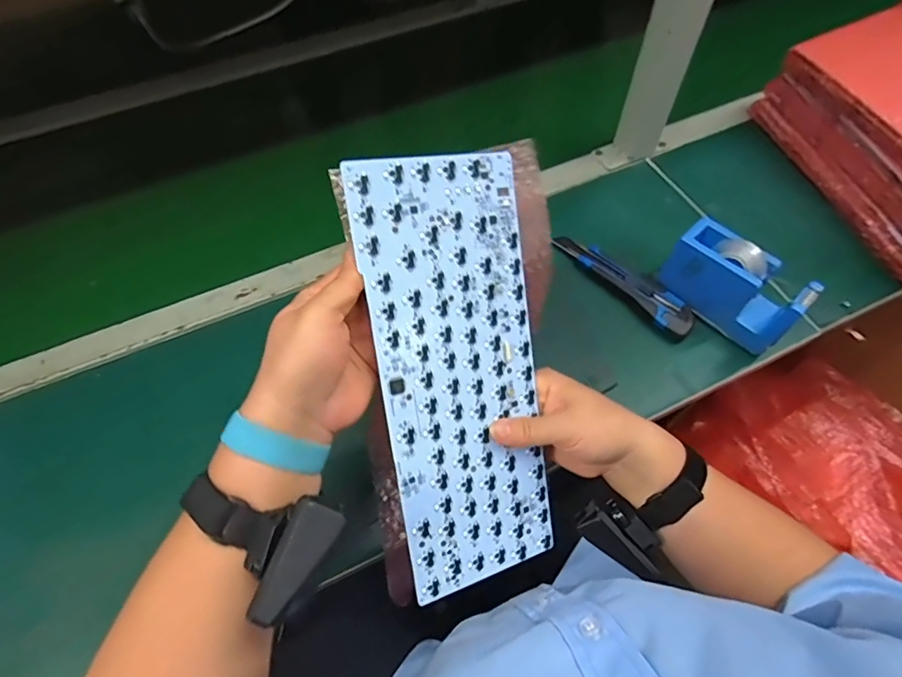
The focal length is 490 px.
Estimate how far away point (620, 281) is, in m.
0.54
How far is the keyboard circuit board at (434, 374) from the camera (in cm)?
35.4
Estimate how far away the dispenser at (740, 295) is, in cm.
49.2
